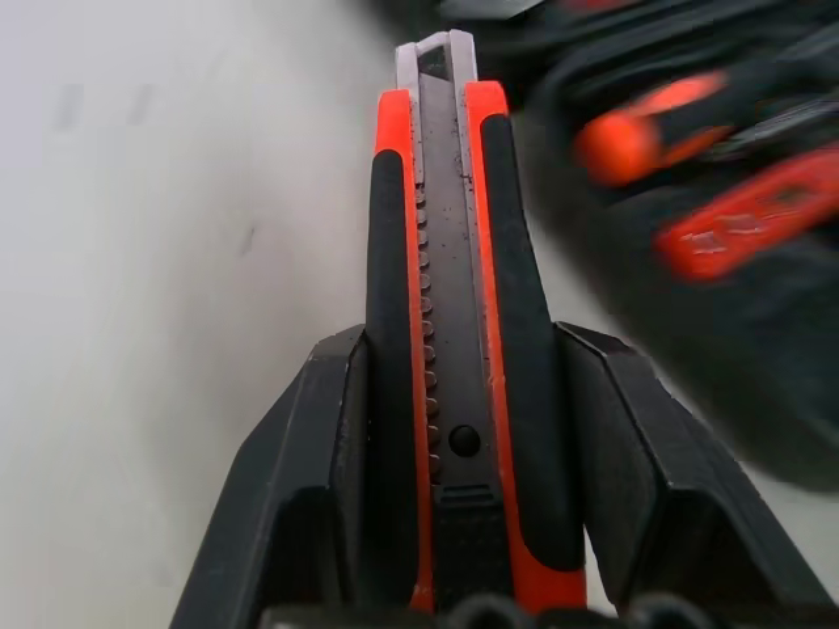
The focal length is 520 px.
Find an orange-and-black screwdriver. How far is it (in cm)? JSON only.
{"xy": [643, 138], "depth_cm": 14.4}
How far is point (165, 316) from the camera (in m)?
0.13
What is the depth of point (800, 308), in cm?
13.2
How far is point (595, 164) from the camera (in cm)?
14.3
